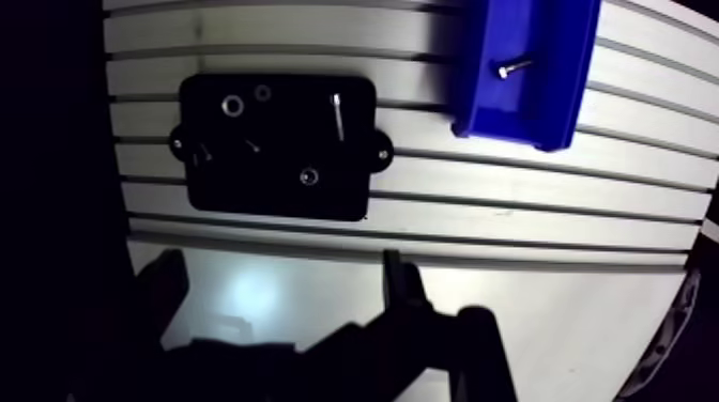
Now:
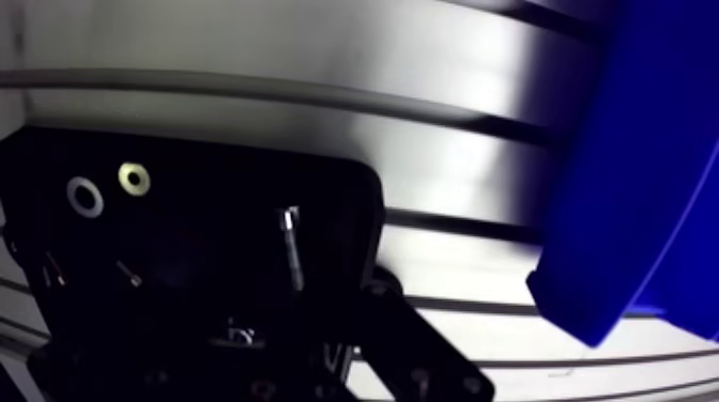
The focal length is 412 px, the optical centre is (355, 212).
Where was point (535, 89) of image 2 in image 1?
[436, 39]
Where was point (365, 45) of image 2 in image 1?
[362, 29]
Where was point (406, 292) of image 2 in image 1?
[394, 145]
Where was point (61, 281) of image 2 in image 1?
[208, 158]
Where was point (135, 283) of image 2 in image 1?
[256, 150]
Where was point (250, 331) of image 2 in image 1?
[316, 174]
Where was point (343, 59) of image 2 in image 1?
[354, 35]
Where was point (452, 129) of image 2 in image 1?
[402, 60]
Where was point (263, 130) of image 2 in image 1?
[323, 67]
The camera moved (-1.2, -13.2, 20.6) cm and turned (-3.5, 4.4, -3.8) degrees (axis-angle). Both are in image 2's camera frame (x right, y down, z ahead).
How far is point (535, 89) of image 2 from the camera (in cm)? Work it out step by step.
Same point in image 1: (436, 39)
Lens distortion: too large to triangulate
Depth by eye ≈ 15.2 cm
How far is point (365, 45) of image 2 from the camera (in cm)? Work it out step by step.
Same point in image 1: (362, 29)
Lens distortion: too large to triangulate
Depth by eye ≈ 14.5 cm
